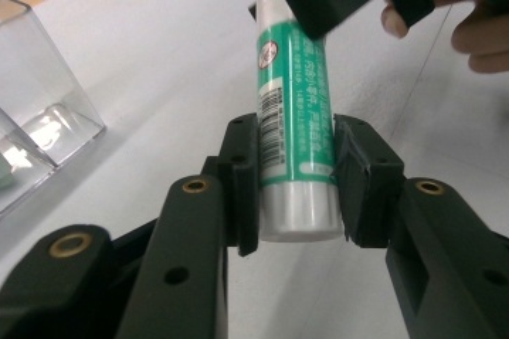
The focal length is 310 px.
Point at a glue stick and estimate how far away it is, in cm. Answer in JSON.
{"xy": [298, 189], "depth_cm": 7.9}
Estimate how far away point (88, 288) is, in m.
0.05
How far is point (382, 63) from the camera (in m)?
0.26
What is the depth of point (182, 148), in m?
0.21
